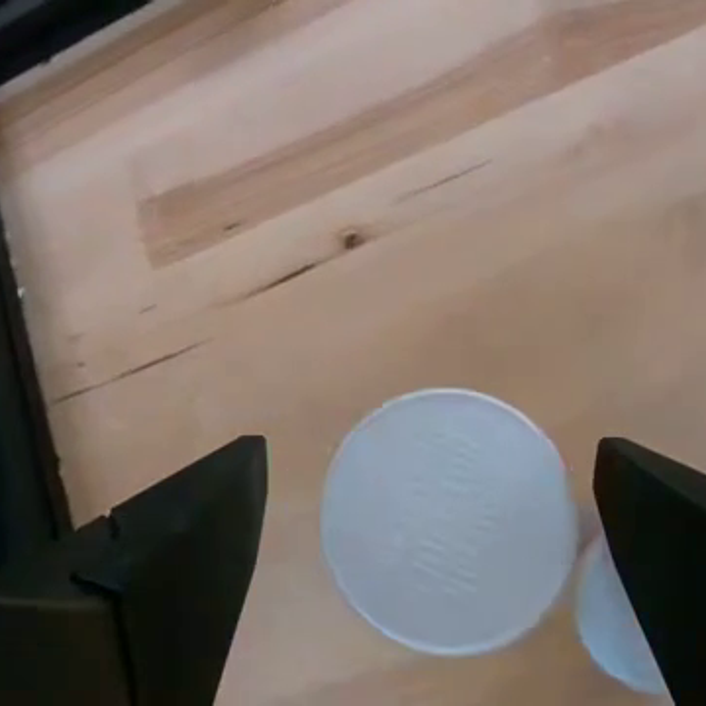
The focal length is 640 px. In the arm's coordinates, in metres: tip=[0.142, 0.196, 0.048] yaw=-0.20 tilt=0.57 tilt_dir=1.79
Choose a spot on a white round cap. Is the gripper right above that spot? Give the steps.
White round cap: pixel (450, 520)
Spot straight below the gripper: (446, 468)
Error right in the picture ≈ 0.002 m
Error up in the picture ≈ -0.008 m
Picture right, in the arm's axes = (cos(yaw), sin(yaw)) = (cos(-0.20), sin(-0.20)) = (0.980, -0.199)
Picture up, in the arm's axes = (-sin(yaw), cos(yaw)) = (0.199, 0.980)
Move = error right · picture right + error up · picture up = 0.002 · (0.980, -0.199) + (-0.008) · (0.199, 0.980) = (0.000, -0.008) m
New position = tip + move = (0.142, 0.196) + (0.000, -0.008) = (0.142, 0.188) m
Distance to move = √(0.000² + (-0.008)²) = 0.008 m
Lined up (within 0.02 m)? 0.008 < 0.02, so yes
